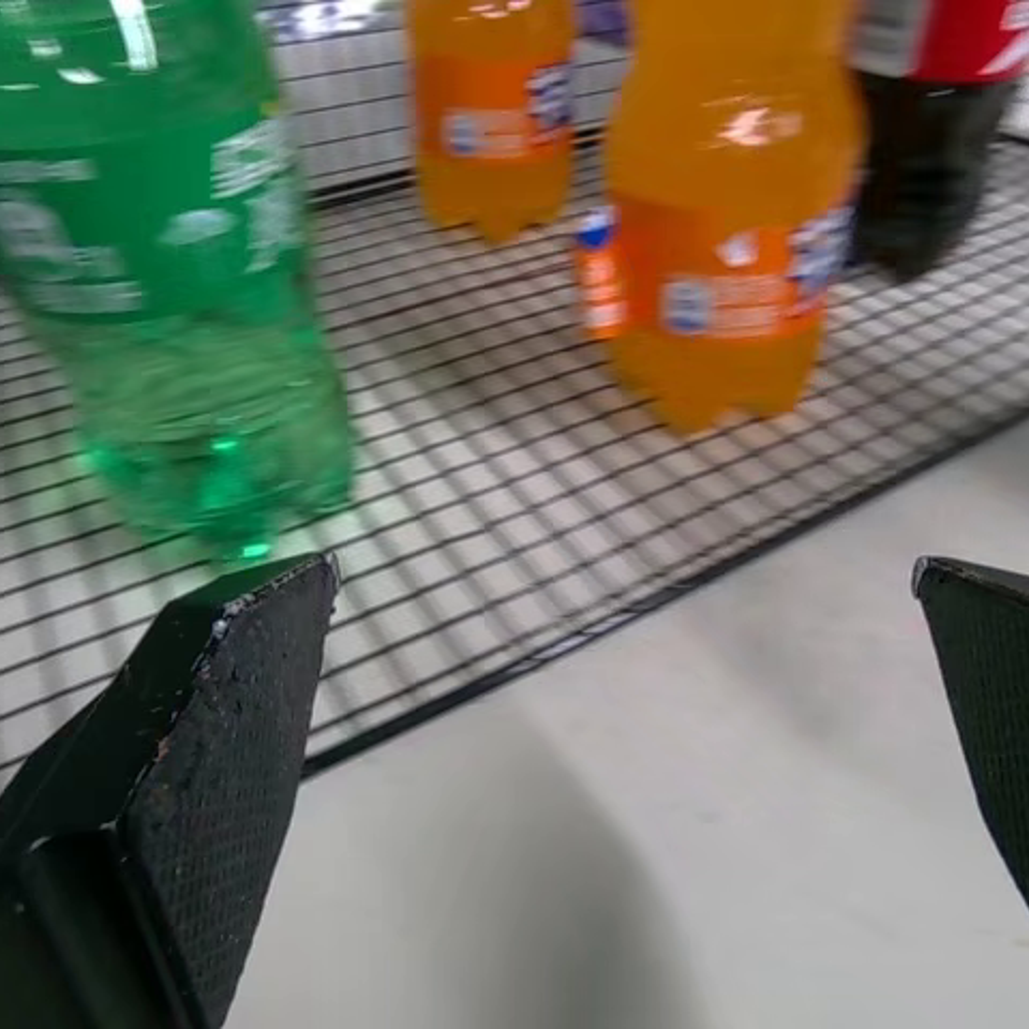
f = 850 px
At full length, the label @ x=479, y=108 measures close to six centimetres.
